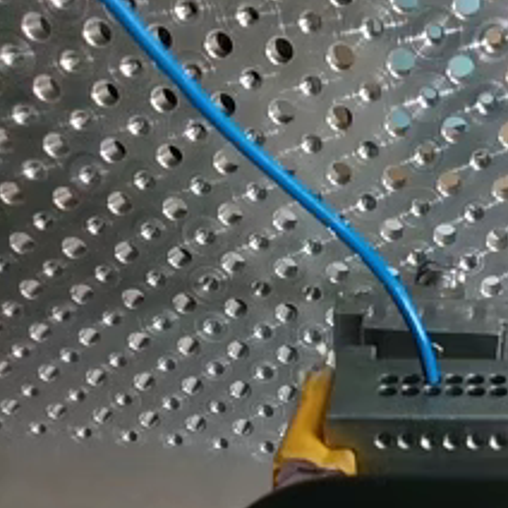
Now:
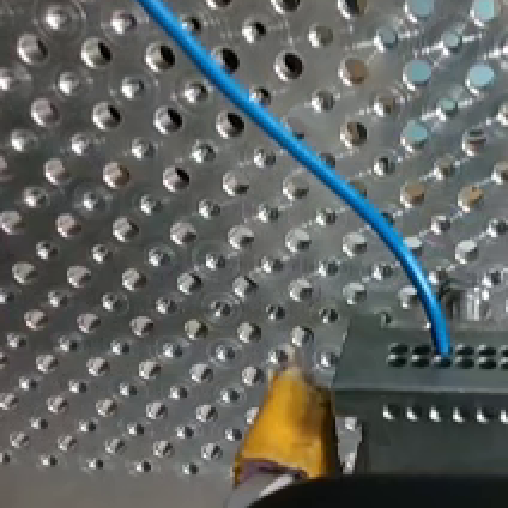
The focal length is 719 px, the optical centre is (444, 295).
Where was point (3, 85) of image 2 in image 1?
[7, 60]
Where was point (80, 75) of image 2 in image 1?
[81, 53]
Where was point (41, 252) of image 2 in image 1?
[38, 223]
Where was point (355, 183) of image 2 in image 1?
[340, 165]
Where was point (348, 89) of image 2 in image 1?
[336, 75]
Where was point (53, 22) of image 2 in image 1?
[57, 1]
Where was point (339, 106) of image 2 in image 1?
[326, 91]
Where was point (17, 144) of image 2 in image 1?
[19, 118]
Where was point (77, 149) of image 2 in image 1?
[76, 125]
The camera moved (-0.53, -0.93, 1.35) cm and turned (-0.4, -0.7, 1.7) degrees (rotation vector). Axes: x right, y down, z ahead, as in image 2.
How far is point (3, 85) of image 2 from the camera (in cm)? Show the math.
Same point in image 1: (7, 60)
Lens distortion: small
Corrected for the turn = (7, 60) rotated by (0.4, 0.7, -1.7) degrees = (11, 69)
Shift in y = 69 - 85 = -16 px
Pixels from centre = 69 - 295 = -226 px
Depth = (focal length * move down - pixels from centre * move ahead) / shift = (719 * (-0.93) - (-226) * 1.35) / (-16) = (-668.67 - (-305.1)) / (-16) = -363.57 / (-16) = 22.7 cm
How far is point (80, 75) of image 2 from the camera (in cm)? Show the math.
Same point in image 1: (81, 53)
Lens distortion: small
Corrected for the turn = (81, 53) rotated by (0.4, 0.7, -1.7) degrees = (84, 60)
Shift in y = 60 - 75 = -15 px
Pixels from centre = 60 - 295 = -235 px
Depth = (focal length * move down - pixels from centre * move ahead) / shift = (719 * (-0.93) - (-235) * 1.35) / (-15) = (-668.67 - (-317.25)) / (-15) = -351.42 / (-15) = 23.4 cm
